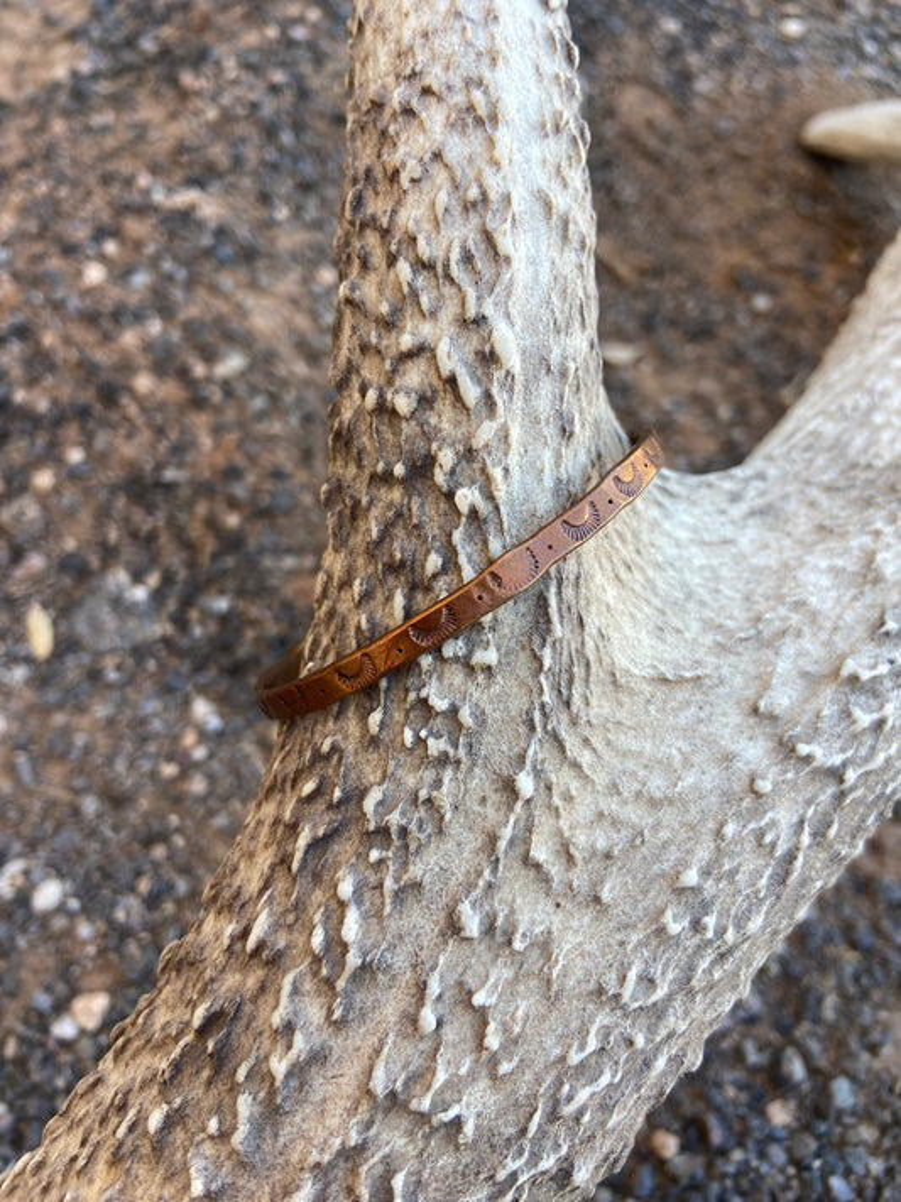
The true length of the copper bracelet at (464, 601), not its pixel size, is 6 cm.
